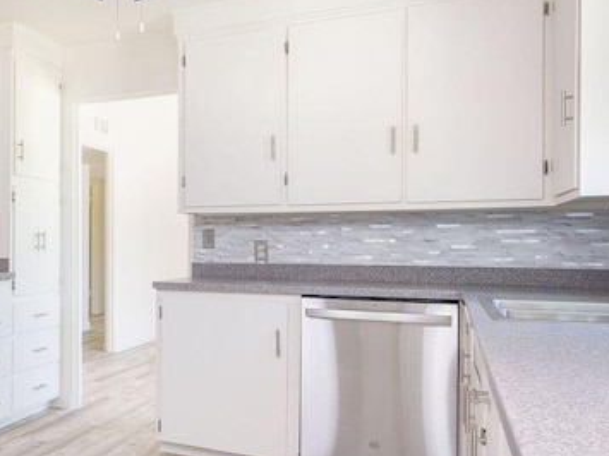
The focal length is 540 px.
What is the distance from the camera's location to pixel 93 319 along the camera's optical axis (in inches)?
251

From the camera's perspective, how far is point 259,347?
2579 millimetres

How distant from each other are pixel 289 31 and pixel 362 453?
2064mm

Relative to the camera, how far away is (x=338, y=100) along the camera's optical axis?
107 inches

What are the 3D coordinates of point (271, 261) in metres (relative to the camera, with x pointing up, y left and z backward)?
(-0.19, 0.20, -3.08)

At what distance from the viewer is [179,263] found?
587 centimetres

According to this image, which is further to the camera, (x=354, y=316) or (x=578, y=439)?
(x=354, y=316)

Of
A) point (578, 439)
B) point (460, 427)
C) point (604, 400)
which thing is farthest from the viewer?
point (460, 427)

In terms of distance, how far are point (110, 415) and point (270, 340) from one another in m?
1.46

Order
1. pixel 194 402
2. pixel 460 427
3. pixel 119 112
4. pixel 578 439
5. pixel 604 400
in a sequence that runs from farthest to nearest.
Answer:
pixel 119 112
pixel 194 402
pixel 460 427
pixel 604 400
pixel 578 439

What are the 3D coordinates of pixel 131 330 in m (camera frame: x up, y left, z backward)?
(-1.00, 1.72, -5.22)

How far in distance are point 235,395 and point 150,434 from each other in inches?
30.2

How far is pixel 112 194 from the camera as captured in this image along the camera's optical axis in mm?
4869

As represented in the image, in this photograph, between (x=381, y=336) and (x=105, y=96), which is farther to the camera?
(x=105, y=96)

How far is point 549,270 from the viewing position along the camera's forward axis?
2690 millimetres

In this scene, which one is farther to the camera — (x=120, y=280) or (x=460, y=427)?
(x=120, y=280)

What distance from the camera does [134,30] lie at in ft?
10.7

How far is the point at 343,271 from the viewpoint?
2.94 metres

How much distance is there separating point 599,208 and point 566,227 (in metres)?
0.17

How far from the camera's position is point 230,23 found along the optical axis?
285 cm

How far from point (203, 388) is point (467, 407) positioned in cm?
127

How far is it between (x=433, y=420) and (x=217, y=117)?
1.81 metres

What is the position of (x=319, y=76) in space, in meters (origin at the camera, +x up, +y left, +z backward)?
(0.77, -0.07, -2.73)
